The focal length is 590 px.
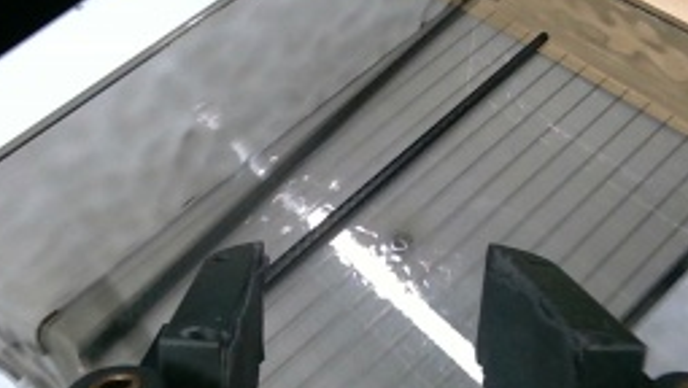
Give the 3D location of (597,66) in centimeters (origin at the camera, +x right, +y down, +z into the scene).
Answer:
(10.7, -5.4, 25.9)

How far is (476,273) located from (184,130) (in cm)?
11.9

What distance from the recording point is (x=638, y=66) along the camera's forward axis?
0.250 meters

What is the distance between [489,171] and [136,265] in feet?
0.478

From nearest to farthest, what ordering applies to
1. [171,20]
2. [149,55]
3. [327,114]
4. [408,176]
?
[149,55] → [408,176] → [327,114] → [171,20]

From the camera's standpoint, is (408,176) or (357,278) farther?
(408,176)

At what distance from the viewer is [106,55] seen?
0.981 feet

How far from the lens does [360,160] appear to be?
0.246 metres

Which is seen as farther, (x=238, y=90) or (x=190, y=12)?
(x=190, y=12)

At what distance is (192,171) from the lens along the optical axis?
23.1 centimetres

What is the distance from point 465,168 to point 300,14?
87 millimetres

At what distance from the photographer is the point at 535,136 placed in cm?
24.4

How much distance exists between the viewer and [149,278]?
0.226 meters

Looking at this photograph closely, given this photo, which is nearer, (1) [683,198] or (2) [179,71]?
(2) [179,71]

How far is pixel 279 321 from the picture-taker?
0.211m

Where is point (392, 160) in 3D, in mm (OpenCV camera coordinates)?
(20, -13, 244)

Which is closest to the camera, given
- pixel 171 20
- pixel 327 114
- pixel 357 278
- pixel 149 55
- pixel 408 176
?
pixel 149 55

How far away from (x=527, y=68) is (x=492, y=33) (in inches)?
1.01

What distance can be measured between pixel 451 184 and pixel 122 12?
0.202 metres

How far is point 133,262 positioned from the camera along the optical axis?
23.0cm

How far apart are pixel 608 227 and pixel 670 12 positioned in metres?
0.085

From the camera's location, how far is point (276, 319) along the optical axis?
0.211m

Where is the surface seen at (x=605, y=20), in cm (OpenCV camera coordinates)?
(10.7, -7.1, 25.2)
